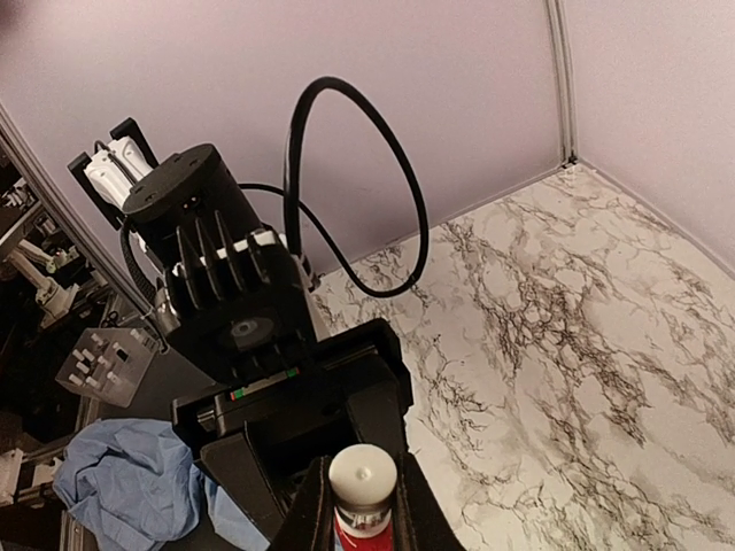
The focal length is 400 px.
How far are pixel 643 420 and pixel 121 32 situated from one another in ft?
3.06

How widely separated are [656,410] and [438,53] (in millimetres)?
671

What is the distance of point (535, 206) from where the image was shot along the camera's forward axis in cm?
72.2

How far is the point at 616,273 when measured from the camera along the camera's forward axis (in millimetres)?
546

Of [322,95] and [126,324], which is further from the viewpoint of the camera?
[126,324]

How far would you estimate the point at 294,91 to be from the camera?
2.031 feet

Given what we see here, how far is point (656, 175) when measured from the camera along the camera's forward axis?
0.58 metres

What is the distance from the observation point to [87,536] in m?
0.49

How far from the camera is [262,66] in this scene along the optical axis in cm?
57.9

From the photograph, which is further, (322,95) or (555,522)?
(322,95)

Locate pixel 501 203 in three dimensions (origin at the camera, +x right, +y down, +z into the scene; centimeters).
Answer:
(29.1, -13.9, 75.9)

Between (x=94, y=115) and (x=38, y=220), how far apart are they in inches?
17.22

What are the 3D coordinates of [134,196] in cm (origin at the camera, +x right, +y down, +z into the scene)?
(-11.4, -3.9, 17.9)

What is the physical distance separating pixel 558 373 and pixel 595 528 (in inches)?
8.43

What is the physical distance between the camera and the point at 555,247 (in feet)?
2.07

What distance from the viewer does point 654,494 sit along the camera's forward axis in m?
0.31

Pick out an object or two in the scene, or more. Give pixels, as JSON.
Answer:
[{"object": "small red glass polish bottle", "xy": [362, 534]}]

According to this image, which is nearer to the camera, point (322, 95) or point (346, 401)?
point (346, 401)
